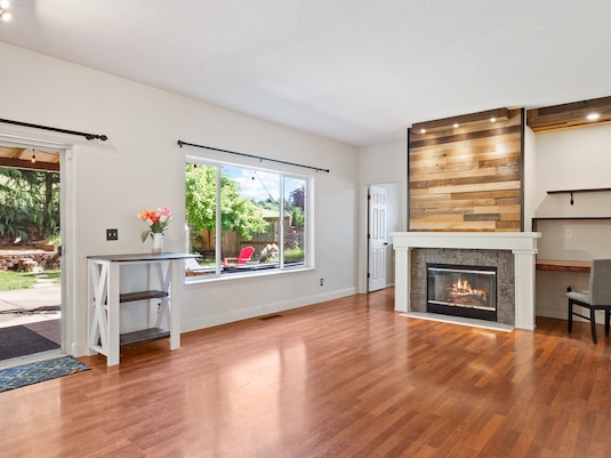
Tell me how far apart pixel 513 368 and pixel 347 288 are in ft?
13.2

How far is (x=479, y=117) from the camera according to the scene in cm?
504

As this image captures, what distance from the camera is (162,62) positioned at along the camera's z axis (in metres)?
3.77

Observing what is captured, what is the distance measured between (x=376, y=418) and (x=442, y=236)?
3308 millimetres

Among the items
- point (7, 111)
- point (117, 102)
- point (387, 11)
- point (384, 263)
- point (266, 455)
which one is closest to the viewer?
point (266, 455)

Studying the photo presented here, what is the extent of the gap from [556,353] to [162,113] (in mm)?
4829

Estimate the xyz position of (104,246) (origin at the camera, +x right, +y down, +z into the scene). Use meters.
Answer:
(-2.00, 0.17, 4.07)

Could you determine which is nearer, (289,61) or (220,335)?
(289,61)

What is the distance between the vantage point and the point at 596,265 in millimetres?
4011

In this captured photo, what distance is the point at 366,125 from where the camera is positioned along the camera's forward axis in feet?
18.9

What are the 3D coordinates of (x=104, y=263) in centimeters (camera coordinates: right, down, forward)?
(-182, 31, 371)

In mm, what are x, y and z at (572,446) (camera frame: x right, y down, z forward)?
(1496, 1215, 2113)

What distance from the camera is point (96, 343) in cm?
391

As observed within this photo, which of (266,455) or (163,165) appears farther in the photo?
(163,165)

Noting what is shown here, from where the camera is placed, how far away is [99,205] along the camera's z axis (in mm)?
4038

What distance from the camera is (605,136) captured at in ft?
16.0

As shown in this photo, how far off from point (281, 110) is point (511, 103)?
281cm

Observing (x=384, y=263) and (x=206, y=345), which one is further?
(x=384, y=263)

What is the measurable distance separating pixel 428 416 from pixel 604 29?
3.12m

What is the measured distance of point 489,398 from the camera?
2.75 m

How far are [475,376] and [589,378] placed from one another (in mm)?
905

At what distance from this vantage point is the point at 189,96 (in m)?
4.73

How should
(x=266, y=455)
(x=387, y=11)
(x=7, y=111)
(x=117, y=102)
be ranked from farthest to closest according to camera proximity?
(x=117, y=102), (x=7, y=111), (x=387, y=11), (x=266, y=455)
